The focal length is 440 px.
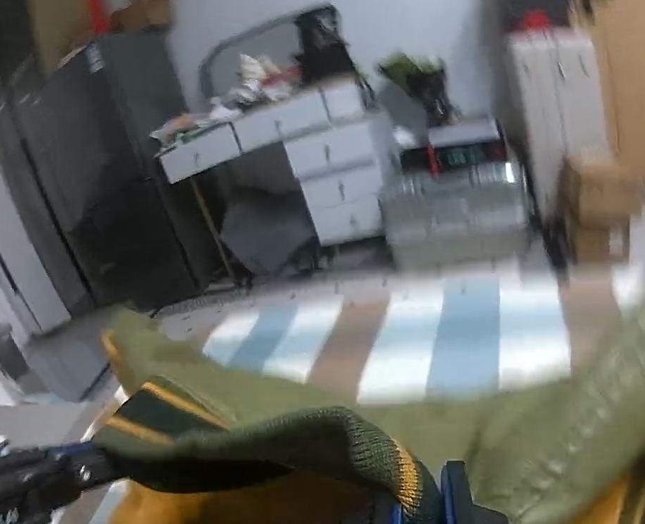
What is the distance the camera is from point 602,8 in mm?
1260

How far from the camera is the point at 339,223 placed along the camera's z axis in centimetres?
162.7

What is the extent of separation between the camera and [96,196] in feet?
6.151

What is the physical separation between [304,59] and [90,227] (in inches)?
50.63

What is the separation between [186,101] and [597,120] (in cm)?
180.8

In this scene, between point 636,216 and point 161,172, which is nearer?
point 636,216

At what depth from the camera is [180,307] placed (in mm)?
1933

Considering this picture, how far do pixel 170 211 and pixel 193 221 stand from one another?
0.463 ft

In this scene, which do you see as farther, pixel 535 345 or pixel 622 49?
pixel 622 49

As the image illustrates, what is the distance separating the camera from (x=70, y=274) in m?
2.333

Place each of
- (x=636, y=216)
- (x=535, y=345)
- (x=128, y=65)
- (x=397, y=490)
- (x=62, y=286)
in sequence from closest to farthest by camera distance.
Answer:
(x=397, y=490) → (x=535, y=345) → (x=636, y=216) → (x=128, y=65) → (x=62, y=286)

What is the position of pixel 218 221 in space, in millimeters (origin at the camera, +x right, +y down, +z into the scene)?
(-480, -197, 1978)

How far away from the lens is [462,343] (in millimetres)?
365

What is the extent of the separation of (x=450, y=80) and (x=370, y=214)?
66.5 centimetres

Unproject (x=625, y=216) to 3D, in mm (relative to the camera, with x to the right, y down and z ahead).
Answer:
(772, -160, 943)

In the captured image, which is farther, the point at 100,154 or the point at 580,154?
the point at 100,154

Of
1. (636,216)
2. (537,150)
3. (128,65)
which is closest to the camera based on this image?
(636,216)

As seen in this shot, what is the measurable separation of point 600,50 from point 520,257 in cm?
99.1

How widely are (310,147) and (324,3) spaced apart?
2.346ft

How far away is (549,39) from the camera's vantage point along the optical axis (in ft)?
3.536

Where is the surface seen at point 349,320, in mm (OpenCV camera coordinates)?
(28, 62, 460)

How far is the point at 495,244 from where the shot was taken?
1.221 metres

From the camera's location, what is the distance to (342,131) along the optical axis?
147.8 cm
